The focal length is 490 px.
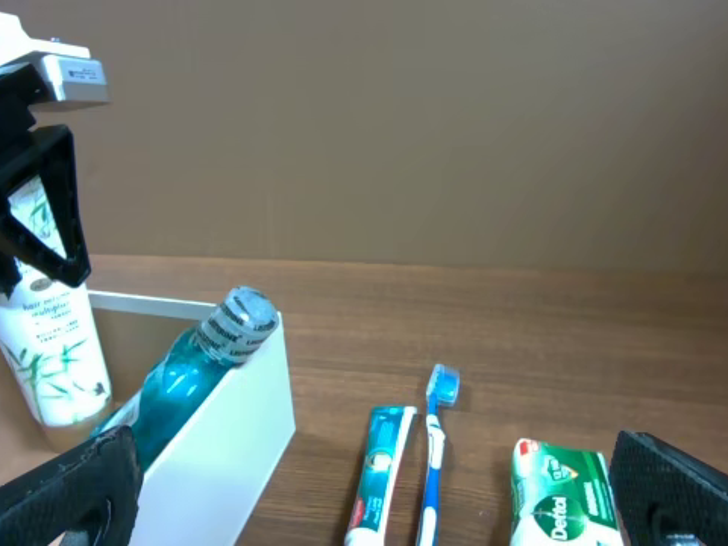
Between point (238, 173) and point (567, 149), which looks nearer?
point (567, 149)

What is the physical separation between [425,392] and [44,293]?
0.278 metres

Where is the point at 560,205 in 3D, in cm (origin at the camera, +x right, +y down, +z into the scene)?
(23.3, -8.0, 57.0)

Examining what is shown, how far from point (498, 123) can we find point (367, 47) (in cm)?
16.4

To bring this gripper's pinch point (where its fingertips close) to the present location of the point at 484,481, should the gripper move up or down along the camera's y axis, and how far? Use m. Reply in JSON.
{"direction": "down", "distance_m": 0.103}

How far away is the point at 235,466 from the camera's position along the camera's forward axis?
27.9 centimetres

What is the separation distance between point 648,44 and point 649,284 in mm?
262

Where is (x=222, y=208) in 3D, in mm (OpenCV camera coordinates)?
(-181, -83, 640)

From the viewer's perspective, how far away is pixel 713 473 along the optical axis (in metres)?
0.070

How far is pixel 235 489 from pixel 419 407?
0.158 meters

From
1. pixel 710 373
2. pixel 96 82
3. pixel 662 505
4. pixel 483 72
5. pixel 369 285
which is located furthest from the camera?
pixel 369 285

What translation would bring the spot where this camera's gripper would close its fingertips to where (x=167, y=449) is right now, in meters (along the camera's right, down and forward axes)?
(-0.088, 0.041, 0.119)

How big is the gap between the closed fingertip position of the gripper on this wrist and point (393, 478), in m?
0.234

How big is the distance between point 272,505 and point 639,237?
50.5 centimetres

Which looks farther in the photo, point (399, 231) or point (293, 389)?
point (399, 231)

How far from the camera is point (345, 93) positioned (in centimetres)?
54.9

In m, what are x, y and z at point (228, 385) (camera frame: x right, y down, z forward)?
(-0.070, 0.059, 0.259)

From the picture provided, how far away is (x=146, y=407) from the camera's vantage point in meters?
0.244

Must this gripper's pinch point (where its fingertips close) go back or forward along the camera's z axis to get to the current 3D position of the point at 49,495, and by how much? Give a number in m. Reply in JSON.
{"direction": "back", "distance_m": 0.024}

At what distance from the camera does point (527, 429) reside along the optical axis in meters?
0.359

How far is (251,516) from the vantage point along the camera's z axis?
304 mm

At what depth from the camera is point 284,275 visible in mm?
616

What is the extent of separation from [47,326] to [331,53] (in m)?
0.382

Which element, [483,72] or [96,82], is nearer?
[96,82]

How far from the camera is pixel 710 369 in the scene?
0.413 m

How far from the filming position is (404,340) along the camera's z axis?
47.4 cm

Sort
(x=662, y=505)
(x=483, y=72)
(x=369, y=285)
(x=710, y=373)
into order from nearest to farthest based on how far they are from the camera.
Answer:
1. (x=662, y=505)
2. (x=710, y=373)
3. (x=483, y=72)
4. (x=369, y=285)
